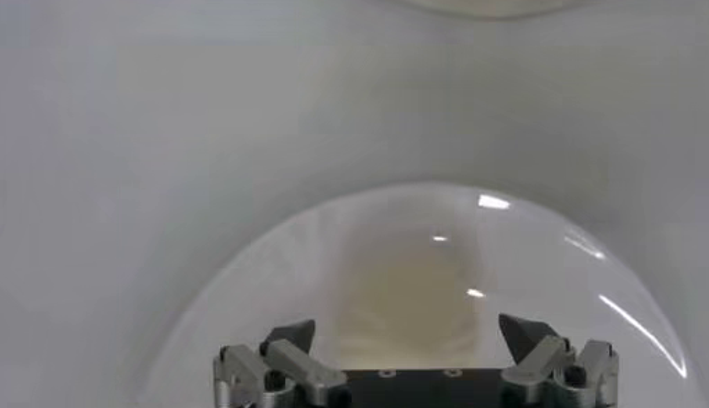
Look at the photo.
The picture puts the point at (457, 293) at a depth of 25 centimetres.
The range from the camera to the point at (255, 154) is 27 centimetres.
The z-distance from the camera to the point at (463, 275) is 25 centimetres.
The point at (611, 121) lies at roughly 27 centimetres from the camera.
